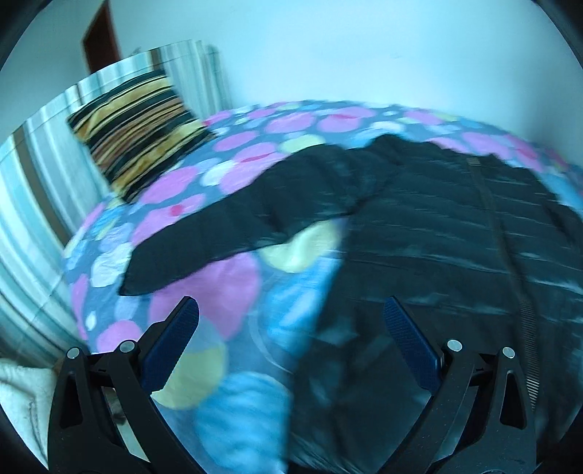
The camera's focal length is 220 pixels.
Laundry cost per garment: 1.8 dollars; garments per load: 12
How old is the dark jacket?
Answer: I can't tell the jacket's age from a photo.
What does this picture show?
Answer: It shows a dark jacket spread out on a bed with a colorful patterned cover, with two gripper fingers at the bottom edge.
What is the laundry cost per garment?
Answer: 1.8 dollars
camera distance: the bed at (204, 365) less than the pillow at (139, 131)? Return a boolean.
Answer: true
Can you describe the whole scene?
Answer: A dark garment with long sleeves lies spread out on a bedspread covered in blue, pink and green patterns. A striped cushion leans at the upper left near some striped fabric, and a pale wall is behind the bed. Two black gripper fingers reach in from the bottom of the view.
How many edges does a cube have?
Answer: A cube has 12 edges.
